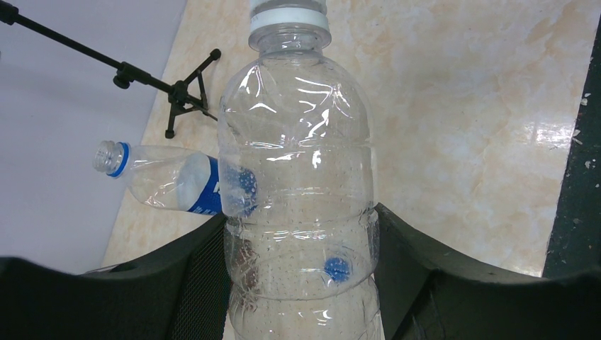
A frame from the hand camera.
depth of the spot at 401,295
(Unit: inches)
3.9 inches
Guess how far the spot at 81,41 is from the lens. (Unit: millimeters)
547 millimeters
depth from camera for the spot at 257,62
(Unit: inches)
4.1 inches
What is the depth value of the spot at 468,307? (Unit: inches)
2.4 inches
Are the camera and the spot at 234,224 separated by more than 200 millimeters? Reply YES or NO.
NO
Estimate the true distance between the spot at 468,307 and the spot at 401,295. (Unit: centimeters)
4.1 centimeters
